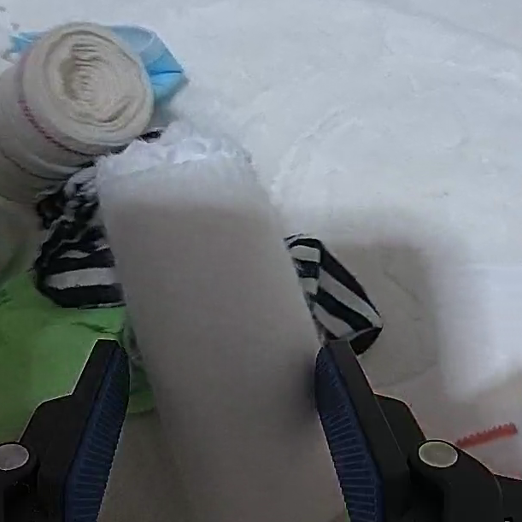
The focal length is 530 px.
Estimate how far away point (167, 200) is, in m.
0.110
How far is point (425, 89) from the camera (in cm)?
23.8
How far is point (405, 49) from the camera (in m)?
0.261
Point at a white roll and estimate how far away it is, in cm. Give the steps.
Position in the image: (213, 325)
Endpoints: (143, 362), (308, 311)
Size in pixels = sqrt((308 - 143)^2 + (362 - 311)^2) = 173 px
Real size: about 3.8 cm
Distance = focal length * real size / size in pixels = 530 * 3.8 / 173 = 11.6 cm
